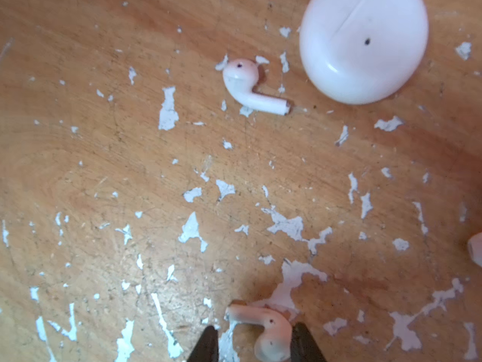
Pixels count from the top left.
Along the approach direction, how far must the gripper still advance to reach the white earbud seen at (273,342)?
8 mm
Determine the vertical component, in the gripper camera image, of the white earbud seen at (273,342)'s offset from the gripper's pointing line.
down: 15 mm
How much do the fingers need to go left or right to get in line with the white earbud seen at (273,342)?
right: 9 mm
